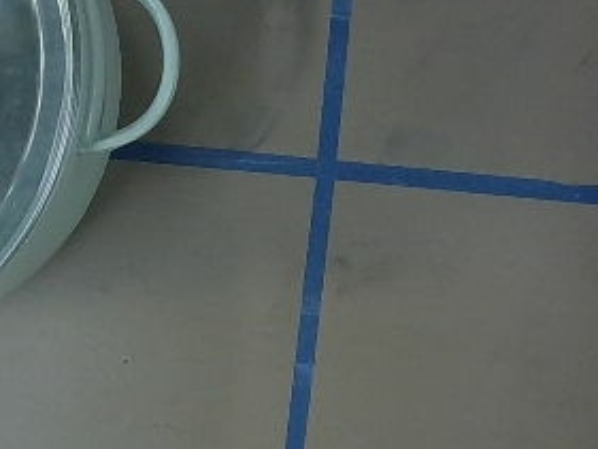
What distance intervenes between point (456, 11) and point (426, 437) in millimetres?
218

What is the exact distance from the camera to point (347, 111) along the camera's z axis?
0.500 meters

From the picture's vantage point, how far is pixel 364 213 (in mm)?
505

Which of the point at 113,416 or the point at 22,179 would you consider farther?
the point at 113,416

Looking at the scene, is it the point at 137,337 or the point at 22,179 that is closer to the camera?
the point at 22,179

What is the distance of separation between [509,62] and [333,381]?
185 mm

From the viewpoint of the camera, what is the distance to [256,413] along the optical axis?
51.0 cm

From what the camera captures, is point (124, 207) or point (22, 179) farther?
point (124, 207)

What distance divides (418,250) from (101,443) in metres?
0.192

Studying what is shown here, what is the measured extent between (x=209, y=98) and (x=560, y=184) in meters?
0.183

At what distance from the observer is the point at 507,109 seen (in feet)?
1.657

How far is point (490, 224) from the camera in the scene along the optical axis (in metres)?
0.510

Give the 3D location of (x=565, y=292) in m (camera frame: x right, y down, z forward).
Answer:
(0.135, 0.035, 0.516)

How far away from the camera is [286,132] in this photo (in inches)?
19.62

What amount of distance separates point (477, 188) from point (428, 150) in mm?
32

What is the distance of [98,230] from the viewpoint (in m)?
0.496

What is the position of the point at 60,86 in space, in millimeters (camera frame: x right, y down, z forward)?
(-89, -52, 363)

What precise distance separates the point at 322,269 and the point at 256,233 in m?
0.039

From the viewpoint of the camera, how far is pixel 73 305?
1.635 ft

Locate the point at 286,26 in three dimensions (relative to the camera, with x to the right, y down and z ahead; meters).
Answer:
(-0.007, -0.099, 0.493)

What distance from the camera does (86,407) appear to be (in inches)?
19.84
